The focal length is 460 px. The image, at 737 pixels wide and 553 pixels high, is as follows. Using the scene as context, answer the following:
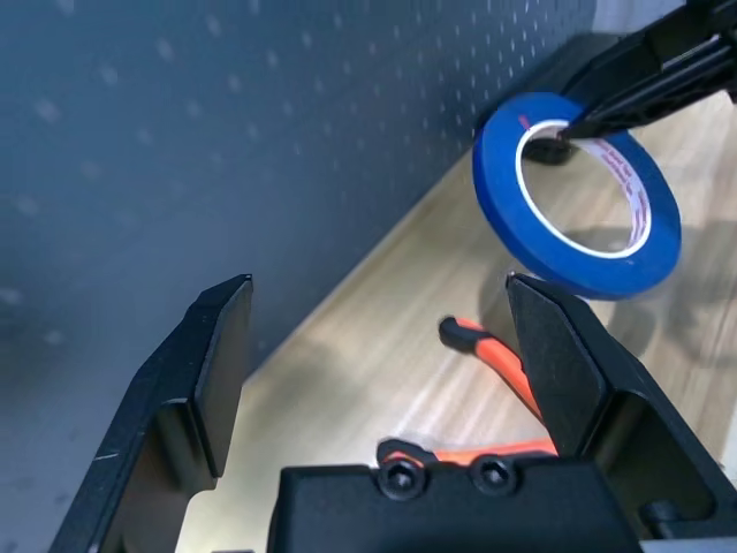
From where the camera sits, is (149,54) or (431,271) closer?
(149,54)

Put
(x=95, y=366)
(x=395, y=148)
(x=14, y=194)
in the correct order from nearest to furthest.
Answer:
(x=14, y=194) < (x=95, y=366) < (x=395, y=148)

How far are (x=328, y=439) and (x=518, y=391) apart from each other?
0.115 m

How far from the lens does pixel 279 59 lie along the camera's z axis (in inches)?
8.58

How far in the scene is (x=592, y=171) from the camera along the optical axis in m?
0.387

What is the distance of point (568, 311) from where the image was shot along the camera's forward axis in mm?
102

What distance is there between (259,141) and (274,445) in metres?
0.174

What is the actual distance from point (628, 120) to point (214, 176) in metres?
0.227

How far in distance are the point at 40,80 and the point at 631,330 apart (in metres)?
0.317

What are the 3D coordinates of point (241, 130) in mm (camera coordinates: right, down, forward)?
(-60, -70, 215)

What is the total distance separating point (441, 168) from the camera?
1.243ft

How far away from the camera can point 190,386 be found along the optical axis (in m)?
0.082

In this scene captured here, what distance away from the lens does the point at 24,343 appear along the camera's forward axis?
0.169 m

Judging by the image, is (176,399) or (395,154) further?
(395,154)

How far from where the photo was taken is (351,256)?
0.319 metres

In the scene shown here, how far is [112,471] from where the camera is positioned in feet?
0.219

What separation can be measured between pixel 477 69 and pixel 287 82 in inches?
8.20

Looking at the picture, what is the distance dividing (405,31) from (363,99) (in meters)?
0.056

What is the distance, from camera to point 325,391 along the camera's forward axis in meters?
0.287

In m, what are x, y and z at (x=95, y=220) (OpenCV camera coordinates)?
(-0.107, -0.023, 0.175)

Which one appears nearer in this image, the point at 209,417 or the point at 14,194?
the point at 209,417

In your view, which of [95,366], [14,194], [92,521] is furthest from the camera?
[95,366]

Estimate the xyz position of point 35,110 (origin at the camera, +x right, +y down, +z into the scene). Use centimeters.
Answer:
(-11.1, -5.6, 14.9)
